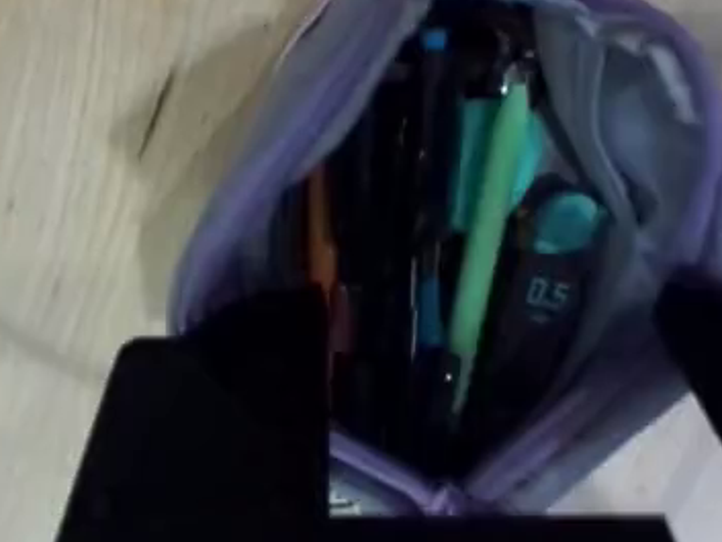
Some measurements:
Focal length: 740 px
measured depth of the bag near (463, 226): 9.1 in
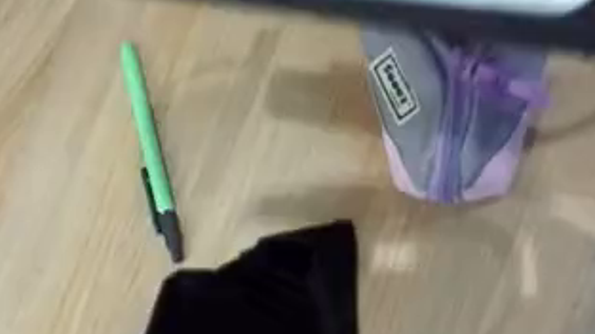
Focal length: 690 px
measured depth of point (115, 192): 17.8 in
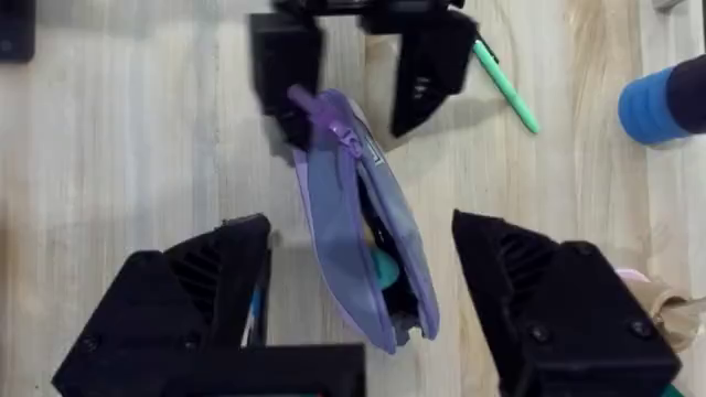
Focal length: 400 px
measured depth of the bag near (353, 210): 11.4 in
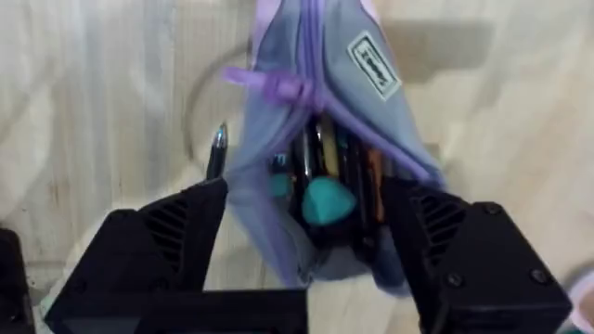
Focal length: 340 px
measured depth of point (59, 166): 12.0 in
